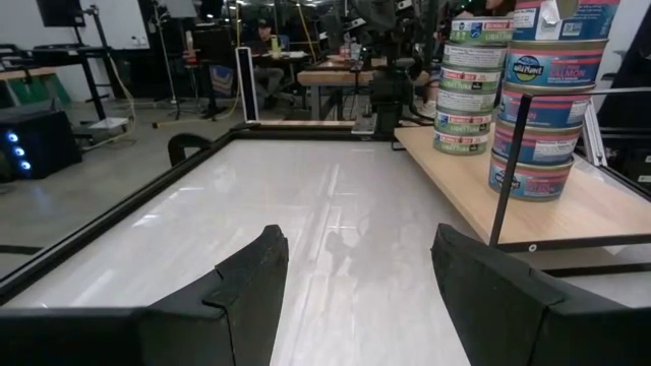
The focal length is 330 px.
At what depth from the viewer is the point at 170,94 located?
5.02 meters

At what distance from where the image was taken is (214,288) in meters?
0.07

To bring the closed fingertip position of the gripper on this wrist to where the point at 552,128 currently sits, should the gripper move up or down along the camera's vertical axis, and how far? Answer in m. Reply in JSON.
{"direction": "up", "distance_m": 0.080}

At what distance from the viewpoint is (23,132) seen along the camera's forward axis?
2803 mm

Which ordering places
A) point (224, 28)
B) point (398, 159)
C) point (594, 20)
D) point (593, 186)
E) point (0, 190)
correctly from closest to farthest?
point (594, 20)
point (593, 186)
point (398, 159)
point (0, 190)
point (224, 28)

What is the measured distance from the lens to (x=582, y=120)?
350 millimetres

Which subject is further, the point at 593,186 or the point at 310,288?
the point at 593,186

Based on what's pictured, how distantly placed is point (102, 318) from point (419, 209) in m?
0.47

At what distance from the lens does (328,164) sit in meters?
0.66

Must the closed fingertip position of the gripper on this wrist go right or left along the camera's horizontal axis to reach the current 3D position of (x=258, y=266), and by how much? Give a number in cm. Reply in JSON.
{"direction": "left", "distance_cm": 2.6}

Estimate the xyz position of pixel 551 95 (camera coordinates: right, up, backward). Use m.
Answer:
(0.227, 0.092, -0.332)

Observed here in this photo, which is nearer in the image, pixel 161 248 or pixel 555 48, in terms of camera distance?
pixel 555 48

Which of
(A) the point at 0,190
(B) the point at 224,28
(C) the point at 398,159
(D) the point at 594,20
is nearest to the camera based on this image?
(D) the point at 594,20

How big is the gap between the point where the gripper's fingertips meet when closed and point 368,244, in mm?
302

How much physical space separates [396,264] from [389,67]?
0.46 meters

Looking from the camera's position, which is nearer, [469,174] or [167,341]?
[167,341]

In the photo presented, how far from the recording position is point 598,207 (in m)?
0.36

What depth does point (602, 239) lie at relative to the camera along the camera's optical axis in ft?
1.04

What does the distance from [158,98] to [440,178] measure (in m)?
5.52

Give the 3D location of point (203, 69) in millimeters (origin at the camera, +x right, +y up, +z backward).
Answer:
(-1769, 1651, -4663)

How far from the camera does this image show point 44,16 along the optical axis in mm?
3154

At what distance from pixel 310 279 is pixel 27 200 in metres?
3.15

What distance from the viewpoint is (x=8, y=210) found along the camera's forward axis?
236.6cm

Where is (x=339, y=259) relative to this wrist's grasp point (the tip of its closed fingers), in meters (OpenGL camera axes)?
(0.002, -0.066, -0.269)

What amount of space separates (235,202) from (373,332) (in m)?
0.32

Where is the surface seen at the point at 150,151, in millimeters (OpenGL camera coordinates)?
(-1859, 351, -3414)

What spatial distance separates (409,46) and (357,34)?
10.7cm
